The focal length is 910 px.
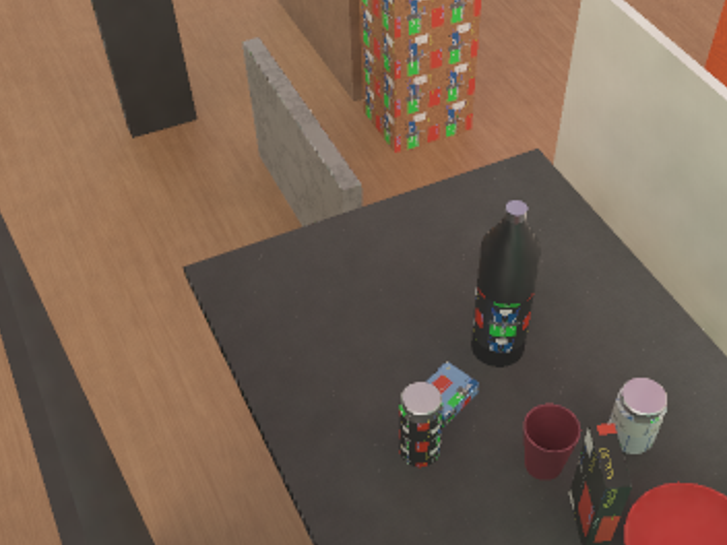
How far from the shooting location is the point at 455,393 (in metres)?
1.381

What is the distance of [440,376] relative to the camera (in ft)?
4.604

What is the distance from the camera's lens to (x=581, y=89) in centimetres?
169.6

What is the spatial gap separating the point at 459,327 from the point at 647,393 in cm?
35.0

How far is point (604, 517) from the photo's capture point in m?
1.148

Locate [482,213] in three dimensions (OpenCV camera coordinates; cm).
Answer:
(22.2, -11.0, 168.5)

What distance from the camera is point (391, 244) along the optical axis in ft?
5.371

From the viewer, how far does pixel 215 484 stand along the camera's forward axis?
233.0cm

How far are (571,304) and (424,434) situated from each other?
423 mm

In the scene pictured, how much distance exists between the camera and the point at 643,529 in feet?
4.031

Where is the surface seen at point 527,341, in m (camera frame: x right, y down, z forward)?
(0.271, 0.114, 1.478)

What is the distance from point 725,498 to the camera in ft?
4.003

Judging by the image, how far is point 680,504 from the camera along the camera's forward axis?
1247 mm

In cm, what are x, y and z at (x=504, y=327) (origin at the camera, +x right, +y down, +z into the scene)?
(21.6, 8.3, 136.9)
